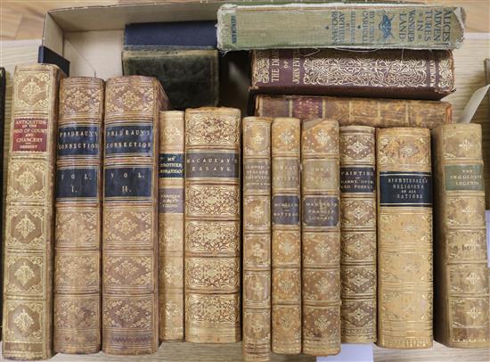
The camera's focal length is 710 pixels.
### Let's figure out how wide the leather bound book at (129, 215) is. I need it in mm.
43 mm

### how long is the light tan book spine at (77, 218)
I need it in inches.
8.7 in

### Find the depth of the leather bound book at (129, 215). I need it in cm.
56.2 cm

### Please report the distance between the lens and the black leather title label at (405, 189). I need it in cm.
58.3 cm

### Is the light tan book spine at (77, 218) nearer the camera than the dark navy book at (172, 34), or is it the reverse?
the light tan book spine

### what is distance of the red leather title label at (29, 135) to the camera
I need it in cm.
56.9 cm

